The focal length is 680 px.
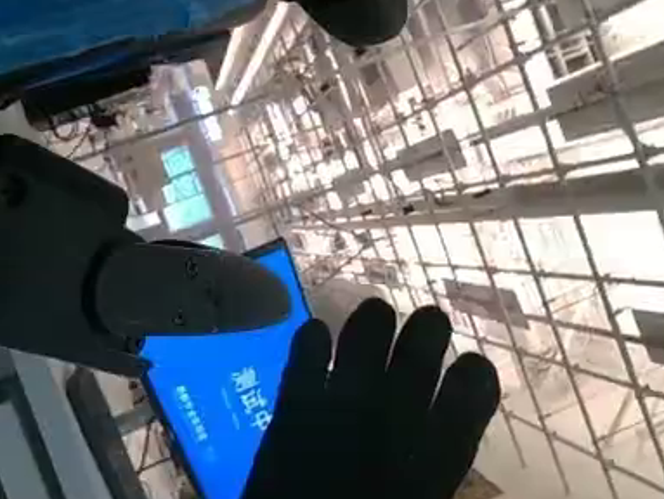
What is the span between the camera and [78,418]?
38.96 inches

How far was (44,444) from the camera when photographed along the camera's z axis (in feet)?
3.139

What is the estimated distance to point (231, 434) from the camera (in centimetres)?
113.3

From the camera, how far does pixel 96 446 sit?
1034 millimetres

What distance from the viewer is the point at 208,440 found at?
3.684 ft

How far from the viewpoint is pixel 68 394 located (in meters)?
0.981

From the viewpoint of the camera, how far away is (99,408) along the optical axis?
3.662ft

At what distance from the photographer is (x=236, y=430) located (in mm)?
1134

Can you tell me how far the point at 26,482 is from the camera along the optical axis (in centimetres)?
95.6
